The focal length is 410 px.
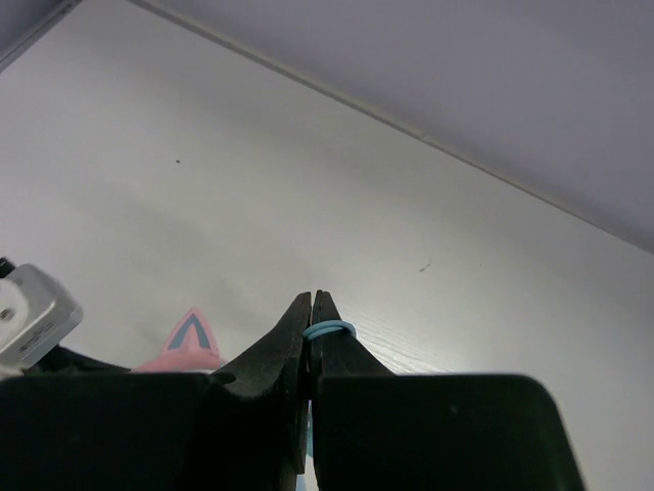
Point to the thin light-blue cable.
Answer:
(348, 327)

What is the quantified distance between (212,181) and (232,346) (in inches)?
8.62

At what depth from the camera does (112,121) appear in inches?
21.67

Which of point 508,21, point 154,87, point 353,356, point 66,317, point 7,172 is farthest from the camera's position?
point 154,87

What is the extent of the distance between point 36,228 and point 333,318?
1.675 feet

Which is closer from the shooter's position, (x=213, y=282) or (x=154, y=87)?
(x=213, y=282)

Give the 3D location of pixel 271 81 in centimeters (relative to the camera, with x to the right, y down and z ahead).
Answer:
(-8.8, -25.5, 61.5)

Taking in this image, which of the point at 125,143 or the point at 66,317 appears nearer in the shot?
the point at 66,317

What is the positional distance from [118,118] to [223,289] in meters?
0.290

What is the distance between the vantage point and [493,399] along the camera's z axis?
32mm

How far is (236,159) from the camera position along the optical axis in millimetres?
556

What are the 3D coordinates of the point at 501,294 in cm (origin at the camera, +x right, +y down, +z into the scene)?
(22.9, 6.1, 53.5)

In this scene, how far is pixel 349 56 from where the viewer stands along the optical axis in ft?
1.851

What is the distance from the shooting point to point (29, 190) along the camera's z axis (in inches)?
19.58

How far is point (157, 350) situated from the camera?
0.450m

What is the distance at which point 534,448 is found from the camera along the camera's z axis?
30mm

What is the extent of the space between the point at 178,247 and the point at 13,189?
0.217m

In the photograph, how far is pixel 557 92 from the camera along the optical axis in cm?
47.2
